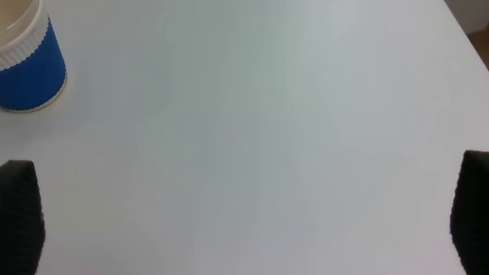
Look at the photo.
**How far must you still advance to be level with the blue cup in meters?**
0.228 m.

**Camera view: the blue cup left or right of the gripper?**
Left.

